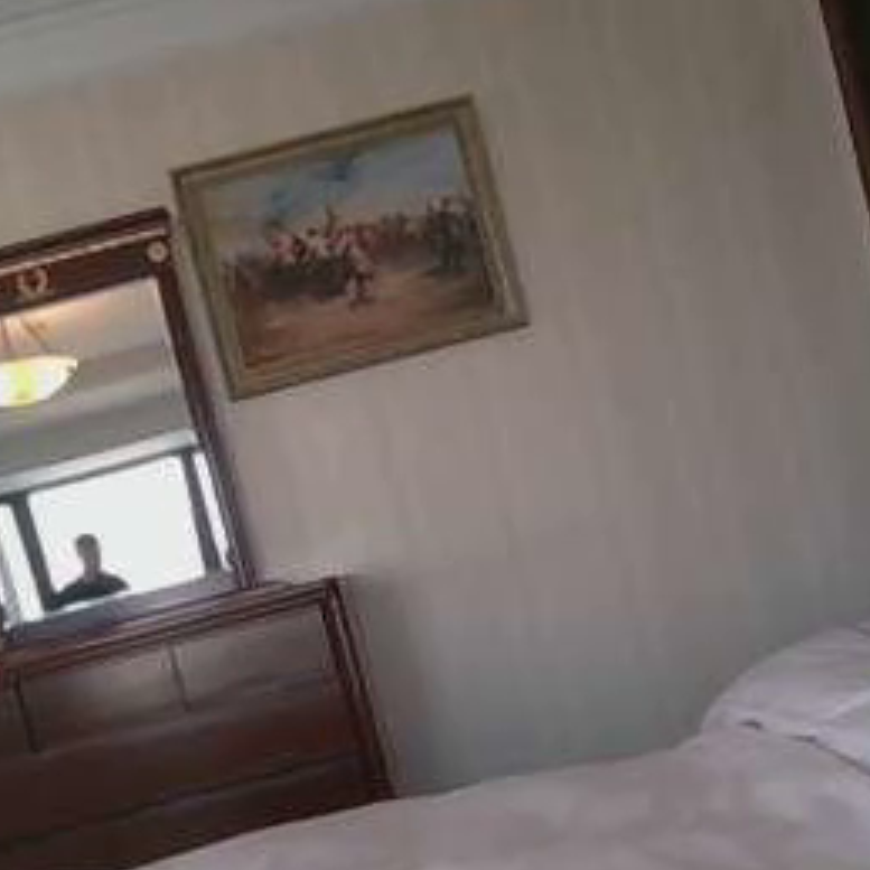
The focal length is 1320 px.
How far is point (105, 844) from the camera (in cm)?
292.9
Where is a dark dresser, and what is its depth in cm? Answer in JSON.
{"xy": [186, 730], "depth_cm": 292.4}
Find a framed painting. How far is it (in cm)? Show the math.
Pixel: (351, 246)
Opposite edges: (202, 285), (499, 211)
Span in the image = √((499 − 202)² + (285 − 211)²) = 306 px
Actual span ≈ 77.6 cm
Depth = focal length × actual span / span in the image = 1320 × 77.6 / 306 = 334.7 cm
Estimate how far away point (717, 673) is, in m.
3.427
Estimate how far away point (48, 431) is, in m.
3.304
